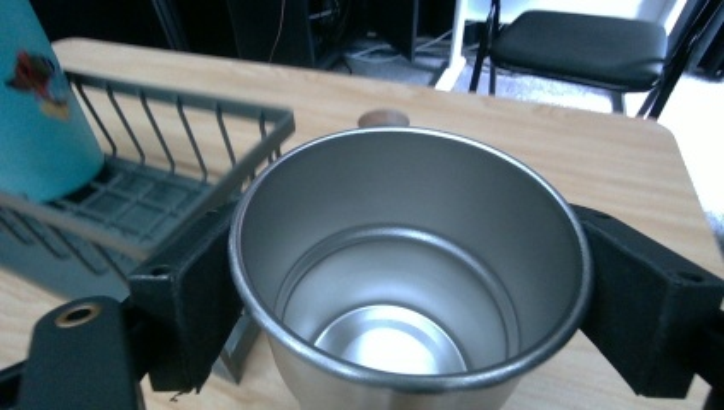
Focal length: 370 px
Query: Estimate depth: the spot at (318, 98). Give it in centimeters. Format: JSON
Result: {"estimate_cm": 39.9}
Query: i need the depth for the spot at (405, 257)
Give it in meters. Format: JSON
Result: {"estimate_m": 0.127}
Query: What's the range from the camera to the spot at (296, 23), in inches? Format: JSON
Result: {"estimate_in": 59.8}
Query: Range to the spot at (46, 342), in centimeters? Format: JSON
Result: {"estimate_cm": 5.1}
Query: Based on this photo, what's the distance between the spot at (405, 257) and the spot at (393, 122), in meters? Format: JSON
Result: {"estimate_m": 0.263}
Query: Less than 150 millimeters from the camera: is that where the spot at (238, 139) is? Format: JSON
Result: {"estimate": false}
